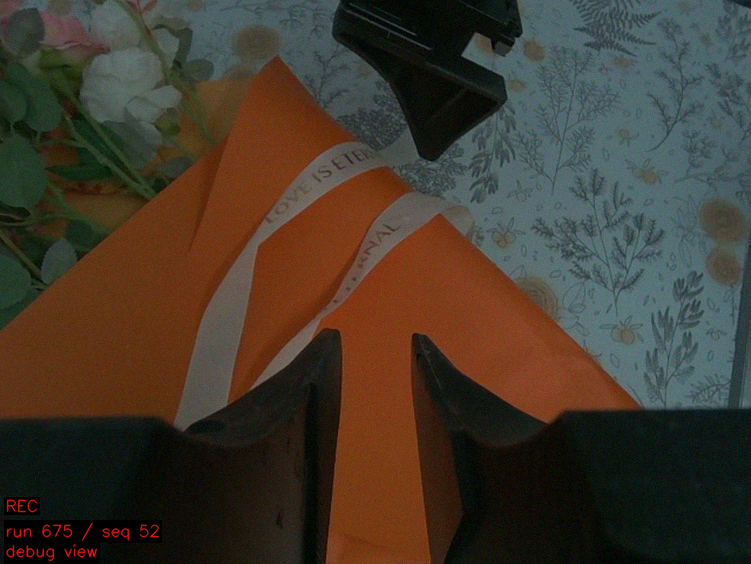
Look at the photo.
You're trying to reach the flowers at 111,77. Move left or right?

left

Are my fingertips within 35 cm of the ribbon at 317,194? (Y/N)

Y

